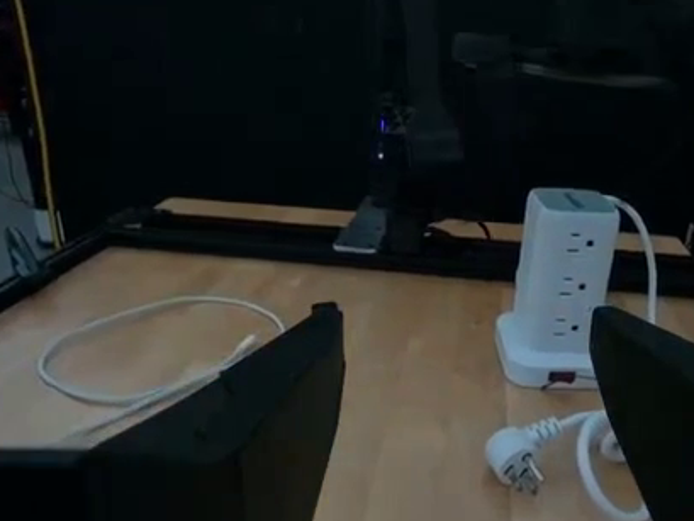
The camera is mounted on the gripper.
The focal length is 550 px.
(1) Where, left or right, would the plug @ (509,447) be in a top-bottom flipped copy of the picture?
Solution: right
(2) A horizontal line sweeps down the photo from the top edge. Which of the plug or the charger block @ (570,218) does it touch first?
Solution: the charger block
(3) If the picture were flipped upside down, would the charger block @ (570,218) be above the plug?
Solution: no
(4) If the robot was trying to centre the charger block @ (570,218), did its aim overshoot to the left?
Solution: yes
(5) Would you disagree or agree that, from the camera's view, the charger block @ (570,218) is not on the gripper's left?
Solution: agree
